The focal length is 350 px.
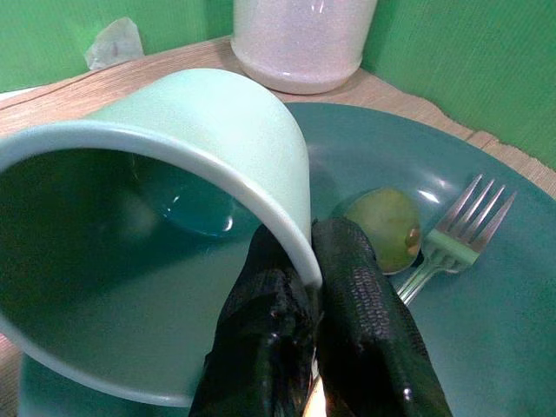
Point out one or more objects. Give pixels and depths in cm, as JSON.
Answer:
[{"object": "fork", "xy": [458, 234], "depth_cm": 15.9}, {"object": "spoon", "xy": [388, 220], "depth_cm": 15.0}]

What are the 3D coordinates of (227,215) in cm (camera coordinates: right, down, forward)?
(-2.1, 0.4, 14.7)

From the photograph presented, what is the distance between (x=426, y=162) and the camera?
18.3cm

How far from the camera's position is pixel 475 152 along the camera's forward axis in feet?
0.590

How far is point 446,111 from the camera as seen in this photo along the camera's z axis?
0.254 metres

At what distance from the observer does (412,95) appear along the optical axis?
0.876ft

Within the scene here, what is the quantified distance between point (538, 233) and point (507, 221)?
0.012 meters

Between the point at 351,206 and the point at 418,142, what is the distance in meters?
0.056

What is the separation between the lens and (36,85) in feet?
0.761

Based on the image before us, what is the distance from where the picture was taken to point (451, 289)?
0.150 meters

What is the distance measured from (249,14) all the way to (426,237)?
0.557ft

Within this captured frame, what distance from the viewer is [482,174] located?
0.174m

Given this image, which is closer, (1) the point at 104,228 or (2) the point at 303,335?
(2) the point at 303,335

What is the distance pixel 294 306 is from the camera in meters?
0.061

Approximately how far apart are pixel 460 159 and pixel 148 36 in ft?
0.732

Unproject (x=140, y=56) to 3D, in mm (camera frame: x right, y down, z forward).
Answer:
(-101, -109, 257)

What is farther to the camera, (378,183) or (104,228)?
(378,183)

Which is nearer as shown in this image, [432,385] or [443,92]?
[432,385]
